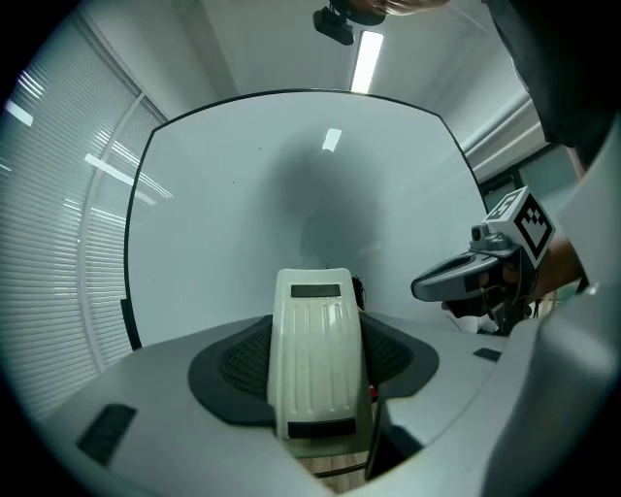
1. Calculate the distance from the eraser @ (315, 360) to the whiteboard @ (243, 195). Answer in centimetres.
Around 31 centimetres, point to point.
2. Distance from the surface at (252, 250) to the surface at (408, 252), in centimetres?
34 centimetres
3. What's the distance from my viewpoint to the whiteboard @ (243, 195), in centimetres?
28 centimetres.
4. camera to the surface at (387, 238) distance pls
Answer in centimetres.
Its depth is about 30 centimetres.
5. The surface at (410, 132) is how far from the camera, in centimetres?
It's roughly 37 centimetres from the lens.
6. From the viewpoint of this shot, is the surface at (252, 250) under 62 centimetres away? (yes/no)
yes
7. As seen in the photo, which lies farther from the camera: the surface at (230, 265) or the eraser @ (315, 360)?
The surface at (230, 265) is farther.
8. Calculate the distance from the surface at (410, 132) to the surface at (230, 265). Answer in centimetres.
67 centimetres
